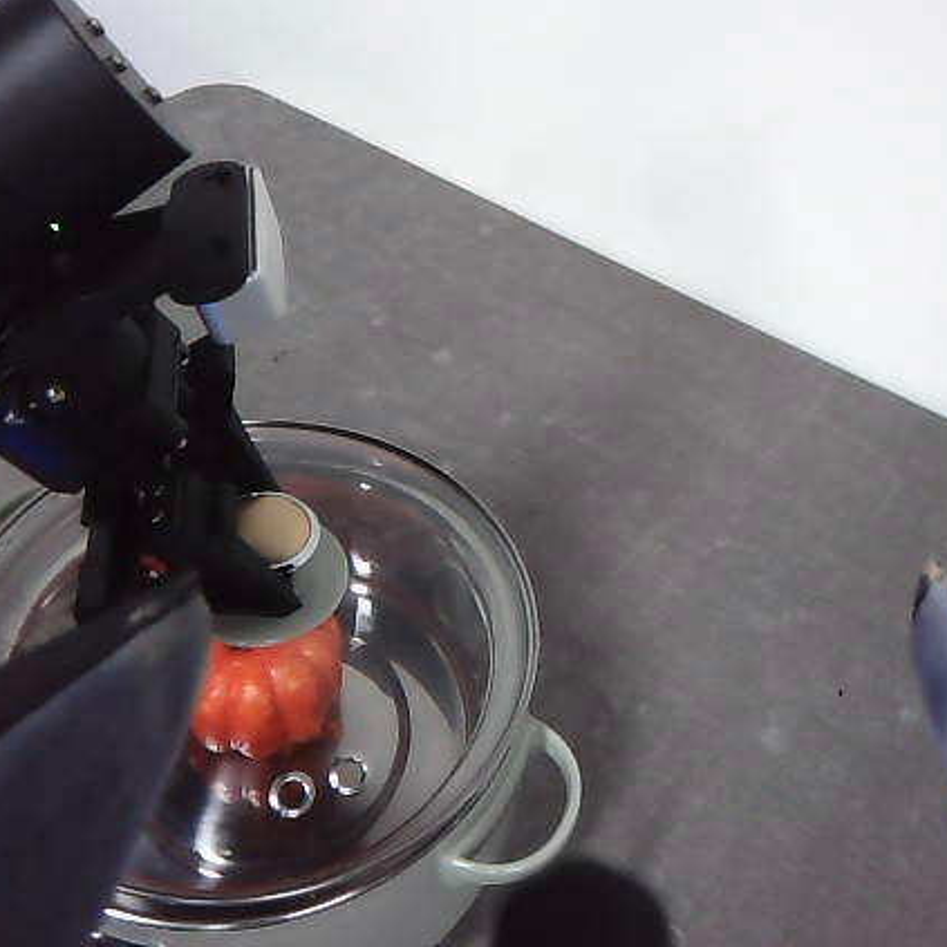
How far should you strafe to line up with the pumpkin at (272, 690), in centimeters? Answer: Left: 12.9 cm.
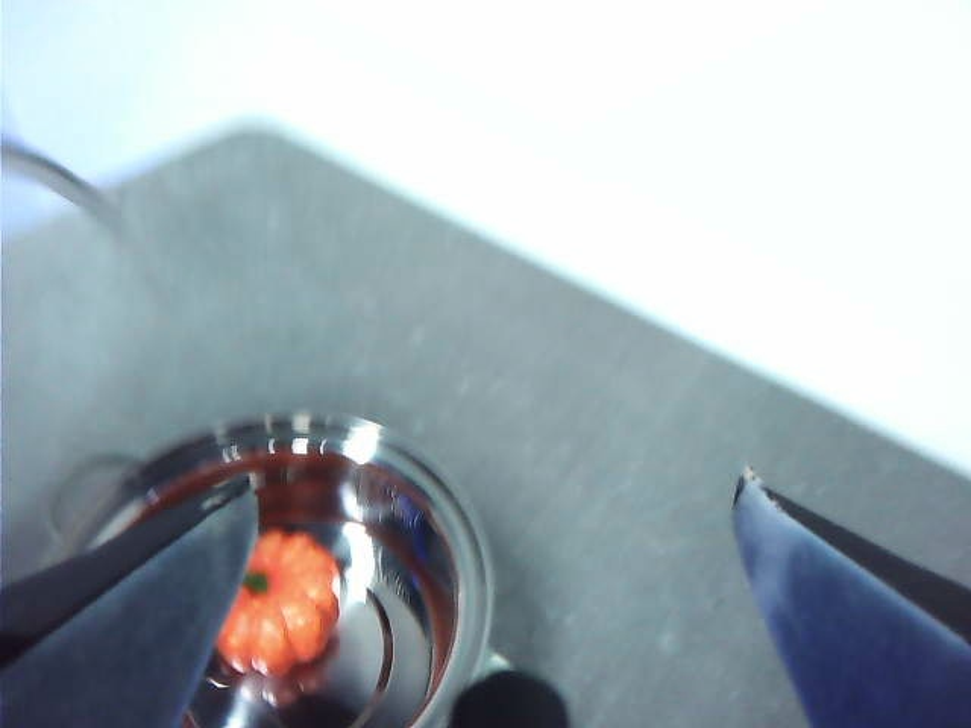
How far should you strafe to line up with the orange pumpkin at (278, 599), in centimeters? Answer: Left: 12.4 cm.
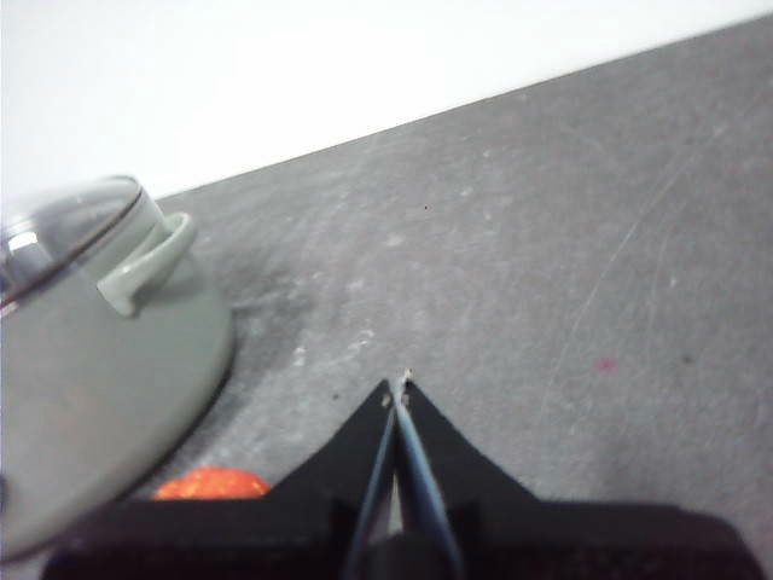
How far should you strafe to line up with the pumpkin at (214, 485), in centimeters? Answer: Left: 7.9 cm.
